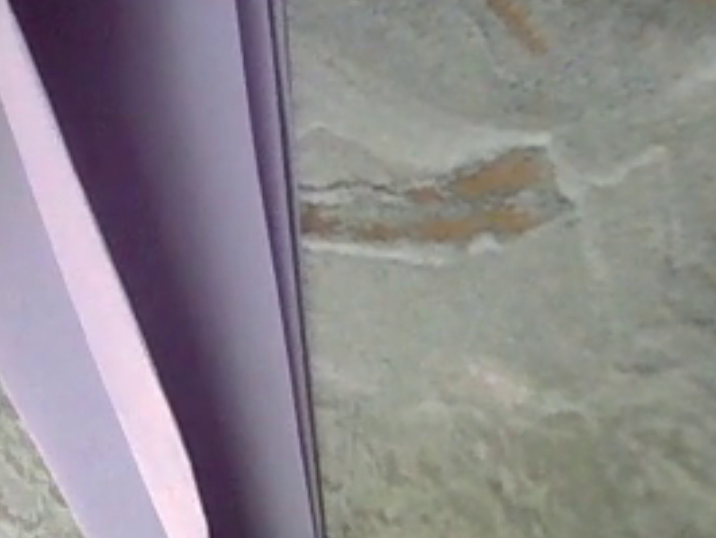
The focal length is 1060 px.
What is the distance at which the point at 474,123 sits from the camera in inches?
2.89

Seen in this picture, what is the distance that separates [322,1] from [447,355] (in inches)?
1.11

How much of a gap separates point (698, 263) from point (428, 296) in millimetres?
20

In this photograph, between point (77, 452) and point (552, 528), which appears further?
point (77, 452)

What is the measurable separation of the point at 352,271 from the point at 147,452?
0.114 ft

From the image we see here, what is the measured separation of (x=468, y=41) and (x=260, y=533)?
0.048m

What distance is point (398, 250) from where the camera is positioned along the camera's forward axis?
0.261 ft

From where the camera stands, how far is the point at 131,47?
95 mm

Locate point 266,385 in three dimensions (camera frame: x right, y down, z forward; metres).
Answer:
(-0.008, 0.010, 0.091)

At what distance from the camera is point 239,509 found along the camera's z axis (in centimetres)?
9.6

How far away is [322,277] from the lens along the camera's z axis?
8.5cm

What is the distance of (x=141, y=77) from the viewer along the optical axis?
95 mm

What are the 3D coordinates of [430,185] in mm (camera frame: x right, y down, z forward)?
(5, -6, 77)

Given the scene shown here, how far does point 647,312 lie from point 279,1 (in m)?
0.037

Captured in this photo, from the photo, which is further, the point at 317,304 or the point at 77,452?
the point at 77,452

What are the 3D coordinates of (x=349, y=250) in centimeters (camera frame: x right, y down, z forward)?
(-0.1, -0.2, 8.3)

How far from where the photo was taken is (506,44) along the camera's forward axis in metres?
0.071

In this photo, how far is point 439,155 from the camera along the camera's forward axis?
76 mm

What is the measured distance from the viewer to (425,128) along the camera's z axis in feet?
0.250
